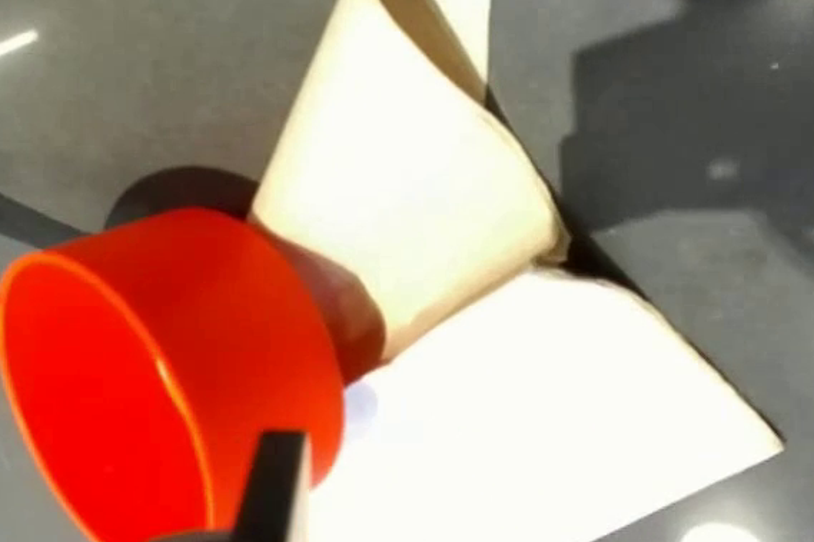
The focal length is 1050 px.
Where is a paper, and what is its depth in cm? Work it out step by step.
Location: (404, 200)
Edges: (262, 181), (500, 122)
Size in the image = sqrt((500 - 262)^2 + (181 - 122)^2) = 245 px
Actual size: about 5.7 cm
Distance = focal length * actual size / size in the image = 1050 * 5.7 / 245 = 24.4 cm
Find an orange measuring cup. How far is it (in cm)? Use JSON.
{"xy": [155, 322], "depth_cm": 22.4}
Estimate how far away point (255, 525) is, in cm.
12.8
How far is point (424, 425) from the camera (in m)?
0.271
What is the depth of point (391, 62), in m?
0.213
